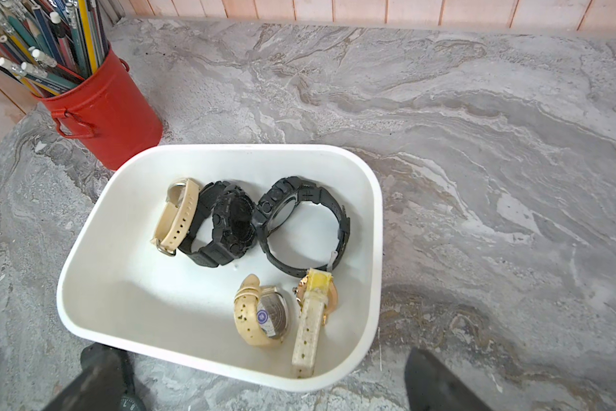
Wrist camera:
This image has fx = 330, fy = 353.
Prompt: Turned upside down, would this picture show the tan-strapped watch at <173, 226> on the gripper's right?
Response: yes

Prompt: After spinning the image a half circle, would the tan-strapped watch lie left or right of centre?
Response: right

Prompt: Suppose a robot drags the storage box at <144, 302> a little to the right. Relative to the image, is that toward the centre or away from the centre?
Response: toward the centre

